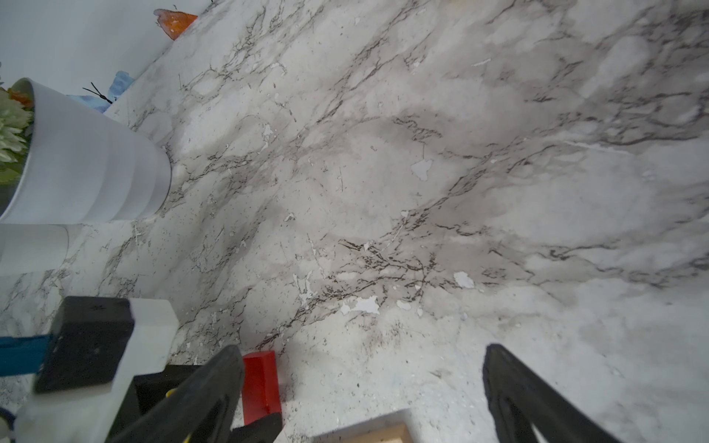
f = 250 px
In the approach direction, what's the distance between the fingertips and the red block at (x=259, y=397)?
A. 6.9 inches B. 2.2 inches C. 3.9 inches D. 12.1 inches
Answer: B. 2.2 inches
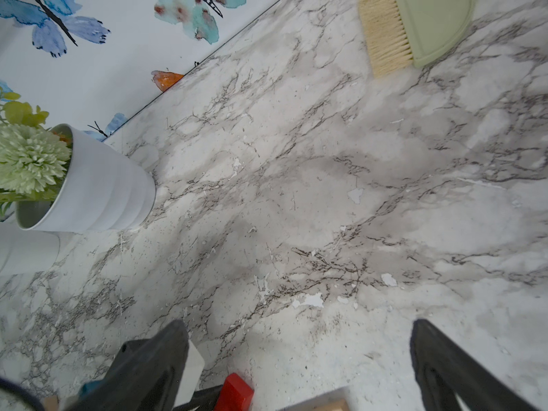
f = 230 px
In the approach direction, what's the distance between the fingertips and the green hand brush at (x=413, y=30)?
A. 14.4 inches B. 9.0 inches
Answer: B. 9.0 inches
